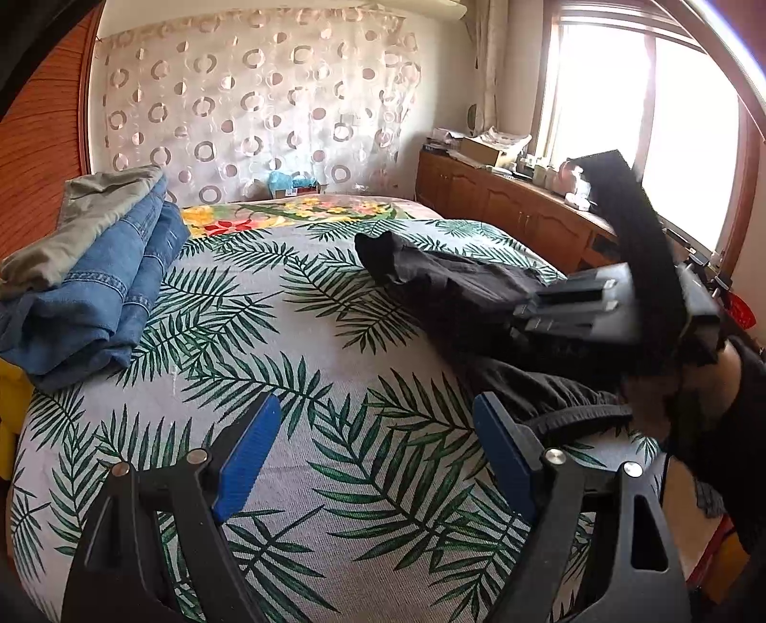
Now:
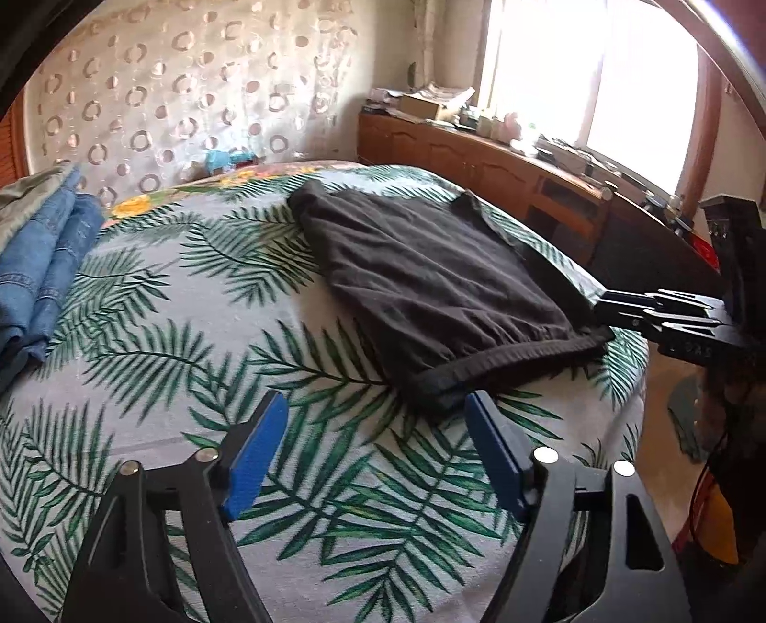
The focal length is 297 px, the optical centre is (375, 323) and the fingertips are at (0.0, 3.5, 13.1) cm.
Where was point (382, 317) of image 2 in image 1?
[486, 377]
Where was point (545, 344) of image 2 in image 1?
[600, 407]
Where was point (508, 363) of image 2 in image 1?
[574, 421]
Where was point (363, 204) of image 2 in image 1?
[449, 261]
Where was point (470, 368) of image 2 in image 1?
[549, 424]
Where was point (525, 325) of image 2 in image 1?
[587, 391]
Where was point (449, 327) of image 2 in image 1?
[535, 389]
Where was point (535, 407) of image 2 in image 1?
[588, 456]
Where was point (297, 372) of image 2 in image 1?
[412, 417]
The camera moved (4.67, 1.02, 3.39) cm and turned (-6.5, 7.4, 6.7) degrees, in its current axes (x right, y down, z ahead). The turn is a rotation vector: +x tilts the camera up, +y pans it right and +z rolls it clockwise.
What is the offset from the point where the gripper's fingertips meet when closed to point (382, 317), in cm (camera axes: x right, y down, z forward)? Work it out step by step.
Same point in image 1: (486, 377)
Lens distortion: too large to triangulate
Depth by eye ≈ 16.2 cm
Right of the camera = (x − centre x) × depth / focal length = (382 − 375) × 16.2 / 297 = 0.4 cm
Down from the camera = (y − centre y) × depth / focal length = (317 − 323) × 16.2 / 297 = -0.3 cm
Offset = (right, down, depth) − fingertips = (0.4, -0.3, 16.2) − (0.0, 3.5, 13.1) = (0.4, -3.8, 3.1) cm
If I closed now, would that point be between the fingertips? no
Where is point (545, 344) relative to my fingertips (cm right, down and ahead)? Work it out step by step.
Same point in image 1: (600, 407)
Lens distortion: too large to triangulate
Depth by eye ≈ 16.6 cm
Right of the camera ≈ 10.8 cm
Down from the camera ≈ 1.4 cm
Offset = (right, down, depth) − fingertips = (10.8, 1.4, 16.6) − (0.0, 3.5, 13.1) = (10.8, -2.1, 3.5) cm
If I closed now, would that point be between the fingertips? no
